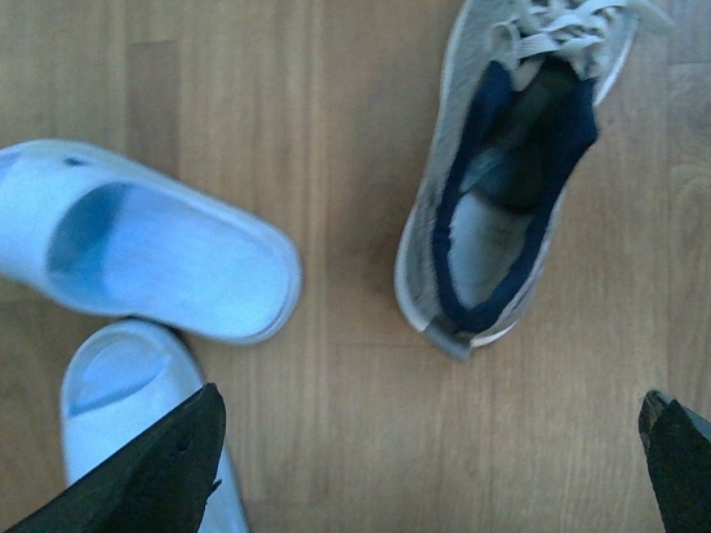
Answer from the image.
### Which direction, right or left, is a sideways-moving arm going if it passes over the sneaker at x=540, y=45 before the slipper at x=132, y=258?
Left

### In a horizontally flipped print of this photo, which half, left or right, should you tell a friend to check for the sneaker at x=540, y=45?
Left

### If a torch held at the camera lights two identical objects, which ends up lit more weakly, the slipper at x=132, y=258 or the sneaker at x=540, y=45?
The slipper

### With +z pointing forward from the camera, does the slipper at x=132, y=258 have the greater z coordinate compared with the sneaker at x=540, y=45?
Yes

